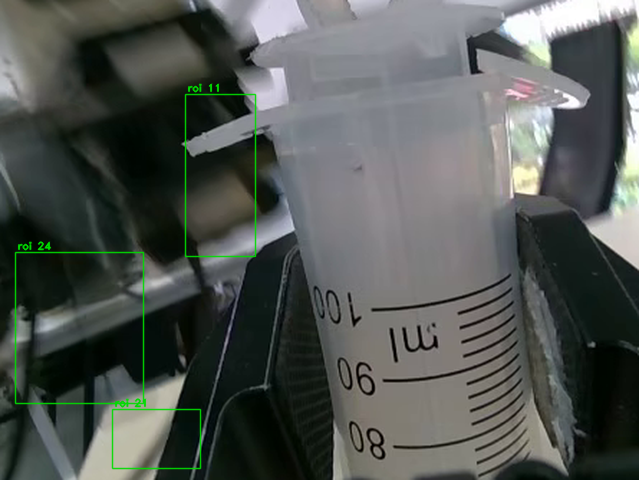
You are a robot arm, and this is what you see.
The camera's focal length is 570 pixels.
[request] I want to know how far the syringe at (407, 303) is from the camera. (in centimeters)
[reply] 7.5
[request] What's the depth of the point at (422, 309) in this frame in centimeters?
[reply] 7.5
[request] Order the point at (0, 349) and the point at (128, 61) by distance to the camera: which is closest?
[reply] point at (128, 61)
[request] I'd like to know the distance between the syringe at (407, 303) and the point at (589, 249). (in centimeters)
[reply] 2.5
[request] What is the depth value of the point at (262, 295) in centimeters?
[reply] 7.8
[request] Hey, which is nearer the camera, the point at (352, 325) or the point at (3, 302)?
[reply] point at (352, 325)
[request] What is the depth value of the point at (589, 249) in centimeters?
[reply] 7.1
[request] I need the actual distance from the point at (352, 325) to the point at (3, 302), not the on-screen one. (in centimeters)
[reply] 20.9
